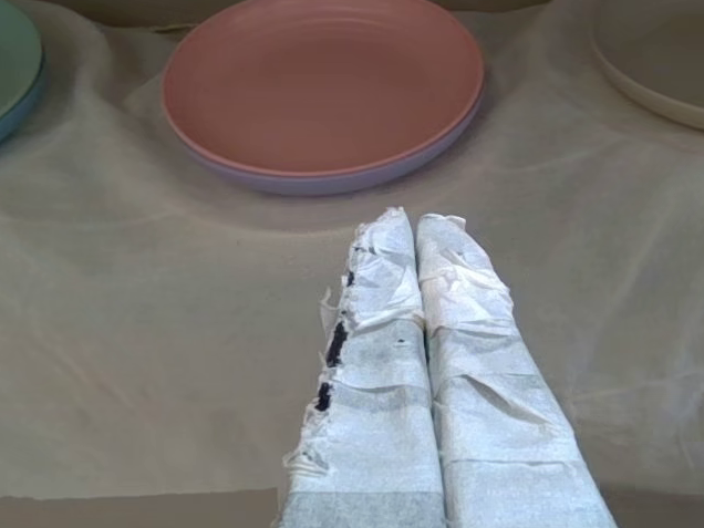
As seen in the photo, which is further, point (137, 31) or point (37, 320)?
point (137, 31)

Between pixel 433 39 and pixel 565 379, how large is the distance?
23.5 cm

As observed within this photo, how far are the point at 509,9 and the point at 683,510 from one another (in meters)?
0.448

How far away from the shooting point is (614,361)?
1.358ft

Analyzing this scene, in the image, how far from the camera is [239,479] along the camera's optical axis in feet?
1.646

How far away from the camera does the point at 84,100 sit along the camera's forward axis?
458mm

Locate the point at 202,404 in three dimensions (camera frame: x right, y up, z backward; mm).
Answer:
(-93, -87, -444)

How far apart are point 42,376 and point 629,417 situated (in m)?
0.361

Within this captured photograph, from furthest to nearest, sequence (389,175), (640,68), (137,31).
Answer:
(137,31) → (640,68) → (389,175)

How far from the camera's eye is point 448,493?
0.081m

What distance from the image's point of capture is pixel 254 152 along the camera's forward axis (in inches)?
16.58

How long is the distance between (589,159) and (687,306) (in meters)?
0.100

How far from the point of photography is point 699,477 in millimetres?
472

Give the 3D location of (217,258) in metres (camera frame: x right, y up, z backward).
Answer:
(-0.070, 0.003, -0.374)

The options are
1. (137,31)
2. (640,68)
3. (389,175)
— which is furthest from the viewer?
(137,31)

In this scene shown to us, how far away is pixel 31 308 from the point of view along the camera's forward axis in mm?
401

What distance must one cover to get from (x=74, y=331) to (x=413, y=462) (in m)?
0.365

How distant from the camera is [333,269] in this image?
0.376 metres

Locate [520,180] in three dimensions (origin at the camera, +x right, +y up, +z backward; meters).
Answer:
(0.094, 0.046, -0.401)

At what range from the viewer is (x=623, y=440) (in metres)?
0.445

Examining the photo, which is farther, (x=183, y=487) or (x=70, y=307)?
(x=183, y=487)

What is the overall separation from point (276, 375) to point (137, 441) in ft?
0.407

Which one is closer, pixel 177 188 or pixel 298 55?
pixel 177 188
